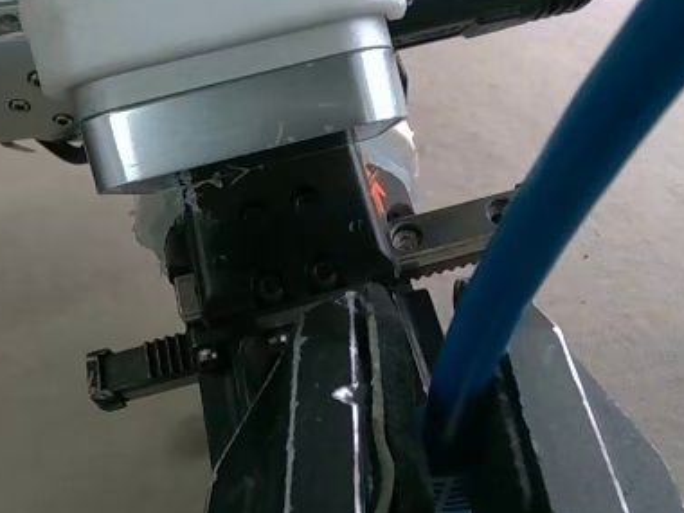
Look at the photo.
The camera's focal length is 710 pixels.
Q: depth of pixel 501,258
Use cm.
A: 6
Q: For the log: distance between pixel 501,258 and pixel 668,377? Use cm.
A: 13
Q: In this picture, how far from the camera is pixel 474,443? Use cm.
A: 7
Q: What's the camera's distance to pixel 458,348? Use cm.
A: 7
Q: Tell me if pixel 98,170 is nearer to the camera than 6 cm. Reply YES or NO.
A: NO
